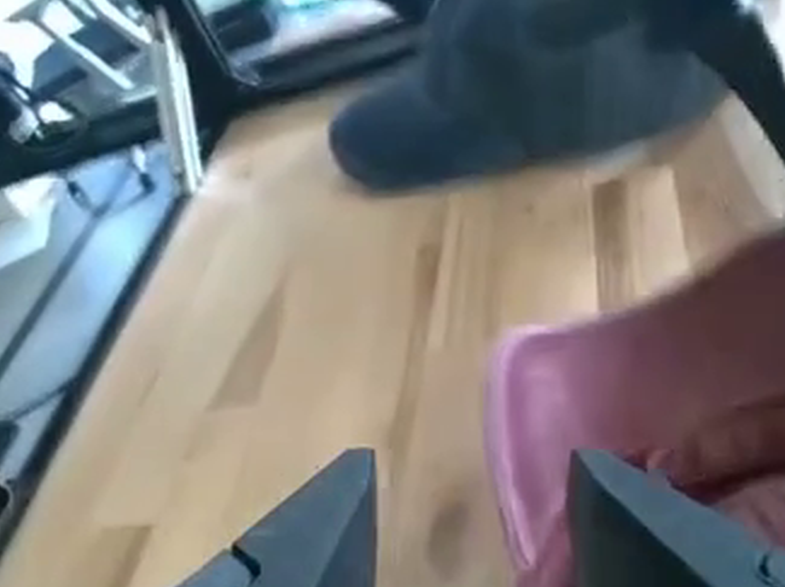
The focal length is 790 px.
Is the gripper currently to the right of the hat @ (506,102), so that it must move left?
no
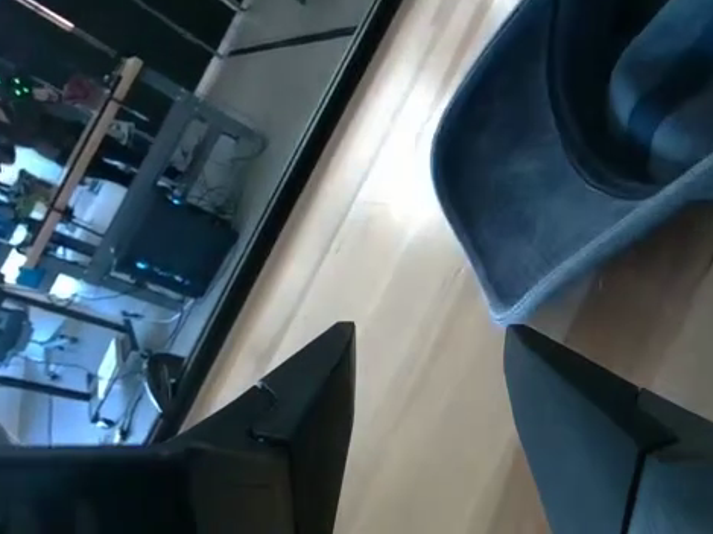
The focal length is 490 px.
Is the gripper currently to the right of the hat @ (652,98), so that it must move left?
no
